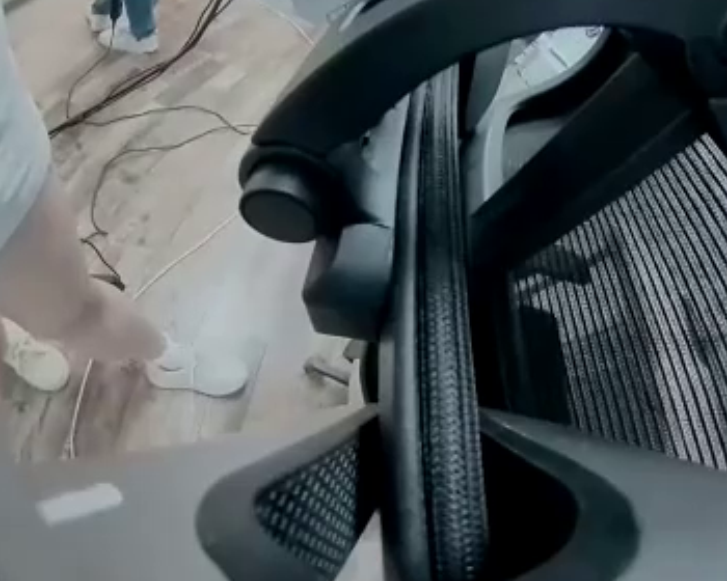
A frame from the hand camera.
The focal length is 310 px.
The estimated depth of the surface at x=187, y=40 from the camera is 1.265 m.
The range from the camera to the surface at x=279, y=38 is 1.573 m.
The surface at x=167, y=173 appears at a camera distance of 1.050 m.
Along the camera's viewing axis, the surface at x=177, y=104 is 1.146 m out.
The surface at x=229, y=231 is at a depth of 1.095 m.
Relative to the camera, the surface at x=200, y=102 sits at a depth of 1.200 m.
The distance from the surface at x=187, y=40 to the surface at x=200, y=102 is 0.500 m.
The surface at x=171, y=231 appears at a camera distance of 1.001 m.
